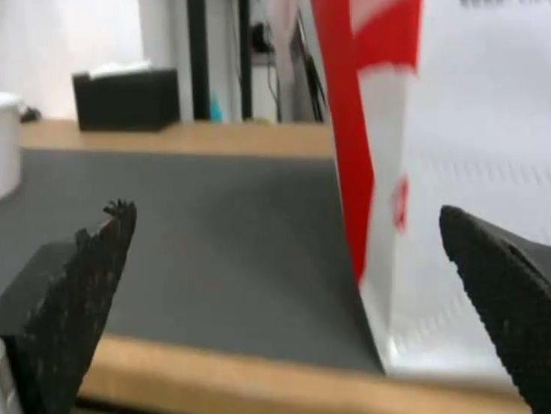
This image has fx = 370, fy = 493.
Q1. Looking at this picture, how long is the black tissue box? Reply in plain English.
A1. End to end, the black tissue box spans about 226 millimeters.

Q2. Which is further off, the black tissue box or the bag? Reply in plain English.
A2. For the black tissue box versus the bag, the deeper object is the black tissue box.

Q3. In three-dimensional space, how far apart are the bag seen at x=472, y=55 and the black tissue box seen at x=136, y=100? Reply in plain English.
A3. A straight line from the bag seen at x=472, y=55 to the black tissue box seen at x=136, y=100 would be 715 millimeters long.

